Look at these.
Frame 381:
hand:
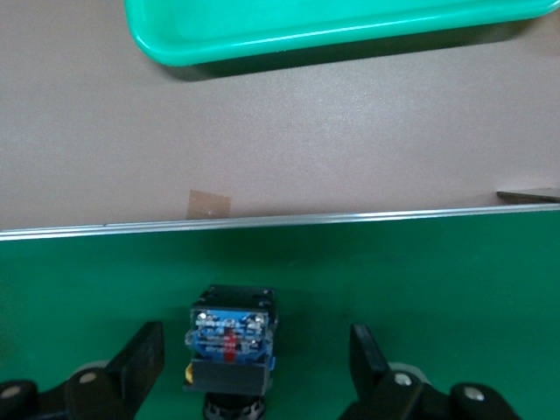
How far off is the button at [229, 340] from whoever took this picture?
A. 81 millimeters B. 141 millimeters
B
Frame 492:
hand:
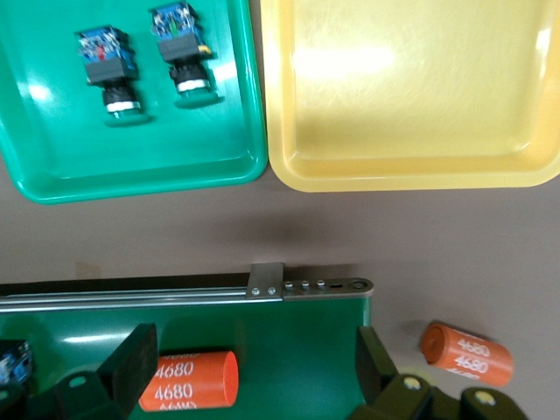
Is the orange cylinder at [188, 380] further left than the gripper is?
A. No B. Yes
B
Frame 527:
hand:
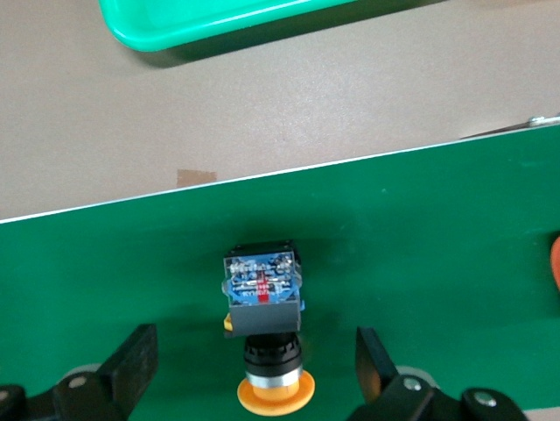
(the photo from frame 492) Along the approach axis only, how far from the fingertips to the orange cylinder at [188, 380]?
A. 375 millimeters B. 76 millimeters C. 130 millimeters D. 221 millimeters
C
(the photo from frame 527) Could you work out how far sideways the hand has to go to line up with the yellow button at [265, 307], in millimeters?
Right: 3 millimeters
